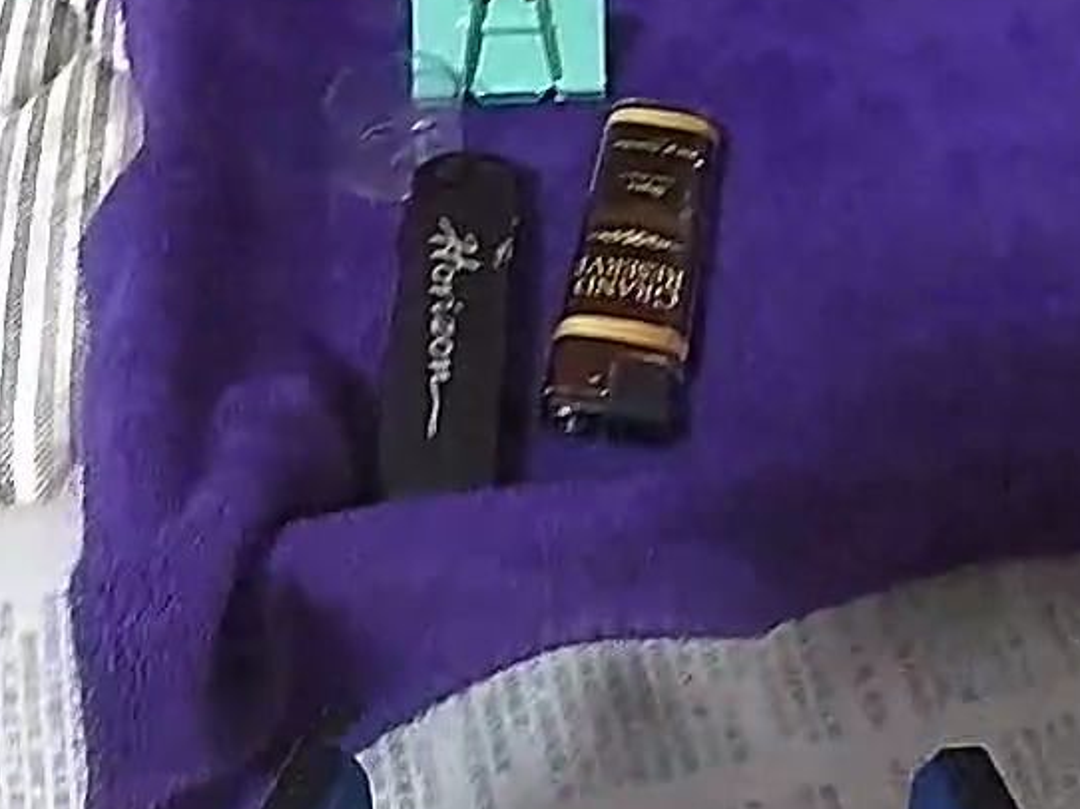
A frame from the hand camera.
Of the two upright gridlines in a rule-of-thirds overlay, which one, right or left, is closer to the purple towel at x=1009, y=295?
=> right
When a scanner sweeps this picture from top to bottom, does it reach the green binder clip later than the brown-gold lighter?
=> no
